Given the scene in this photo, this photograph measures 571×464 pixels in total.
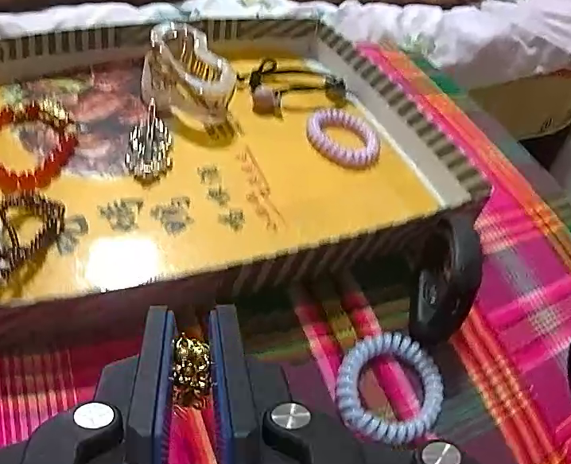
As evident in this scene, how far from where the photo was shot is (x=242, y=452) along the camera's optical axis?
7.7cm

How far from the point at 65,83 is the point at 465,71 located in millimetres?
672

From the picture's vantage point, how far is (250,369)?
0.10 m

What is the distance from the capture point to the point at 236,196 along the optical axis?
0.27 m

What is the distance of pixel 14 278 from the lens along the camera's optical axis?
20.4 centimetres

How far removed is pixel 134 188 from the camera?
260mm

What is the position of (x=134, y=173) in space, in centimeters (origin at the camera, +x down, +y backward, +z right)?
(-3.3, -26.7, -8.6)

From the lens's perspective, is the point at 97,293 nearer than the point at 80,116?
Yes

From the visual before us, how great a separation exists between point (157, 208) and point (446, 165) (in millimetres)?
188

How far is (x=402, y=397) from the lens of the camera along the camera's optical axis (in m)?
0.22

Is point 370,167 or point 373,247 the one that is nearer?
point 373,247

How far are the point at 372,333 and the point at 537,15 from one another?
997 millimetres

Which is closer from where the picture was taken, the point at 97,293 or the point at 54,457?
the point at 54,457

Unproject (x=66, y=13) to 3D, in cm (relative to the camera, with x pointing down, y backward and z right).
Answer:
(-25.6, -48.9, -25.0)

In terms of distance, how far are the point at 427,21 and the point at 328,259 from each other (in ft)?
2.15

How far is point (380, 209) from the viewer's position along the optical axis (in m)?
0.30

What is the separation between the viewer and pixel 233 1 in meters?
0.59

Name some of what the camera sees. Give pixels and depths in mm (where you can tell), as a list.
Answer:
- red bead bracelet (26, 144)
- striped jewelry box (169, 289): 196 mm
- gold bead chain (193, 364)
- dark bead bracelet (10, 237)
- small silver ornament (149, 148): 283 mm
- lilac spiral hair tie (344, 136)
